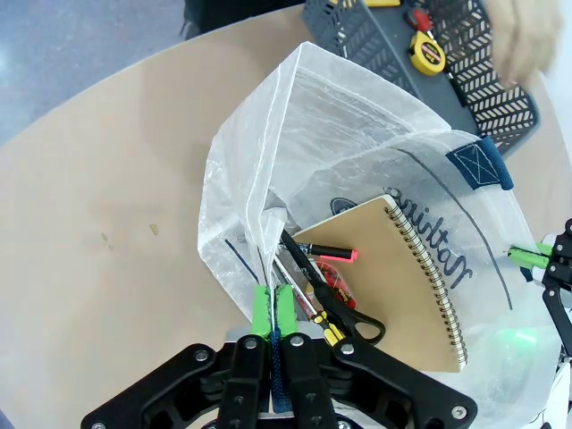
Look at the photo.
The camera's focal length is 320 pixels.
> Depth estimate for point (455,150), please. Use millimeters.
180 mm
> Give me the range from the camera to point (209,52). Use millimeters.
358 mm
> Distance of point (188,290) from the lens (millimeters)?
353 mm
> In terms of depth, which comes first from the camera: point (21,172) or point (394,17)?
point (21,172)
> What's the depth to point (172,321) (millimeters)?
348 mm
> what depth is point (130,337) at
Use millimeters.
335 mm
